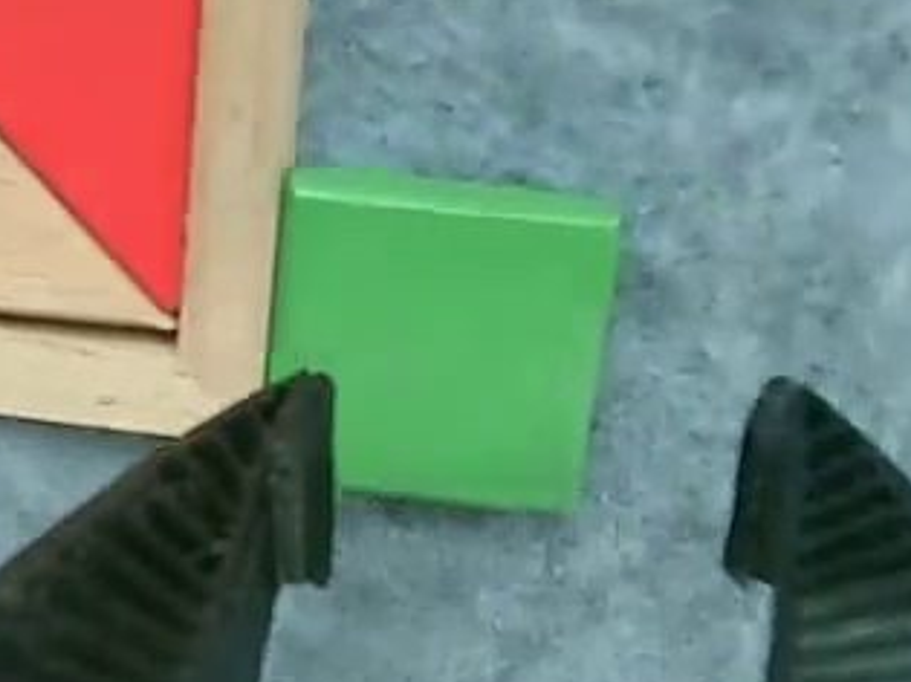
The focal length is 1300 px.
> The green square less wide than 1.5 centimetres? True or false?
false
